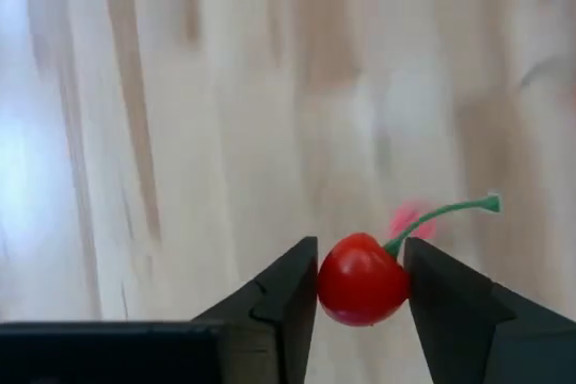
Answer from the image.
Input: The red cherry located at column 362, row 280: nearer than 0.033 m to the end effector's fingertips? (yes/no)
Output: Yes.
